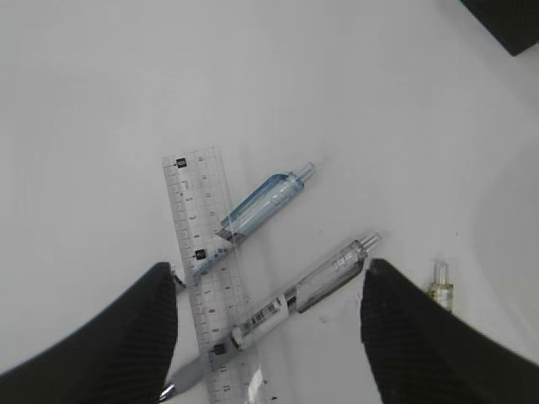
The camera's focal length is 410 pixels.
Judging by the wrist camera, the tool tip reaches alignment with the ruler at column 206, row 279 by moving down.
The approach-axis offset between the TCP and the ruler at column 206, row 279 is 0.08 m.
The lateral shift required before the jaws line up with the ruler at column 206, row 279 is 0.03 m to the left.
